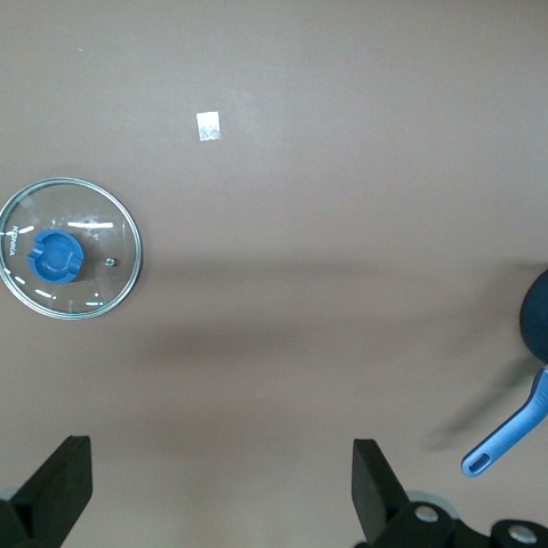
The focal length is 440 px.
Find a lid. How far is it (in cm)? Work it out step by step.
Position in the image: (67, 246)
Opposite edges: (67, 178), (67, 319)
Size in the image = 319 - 178 = 141 px
Physical size ≈ 17.4 cm
Depth = focal length · physical size / size in the image = 440 · 17.4 / 141 = 54.3 cm
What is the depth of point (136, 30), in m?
0.490
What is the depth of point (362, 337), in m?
0.594
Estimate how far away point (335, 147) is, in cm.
53.3
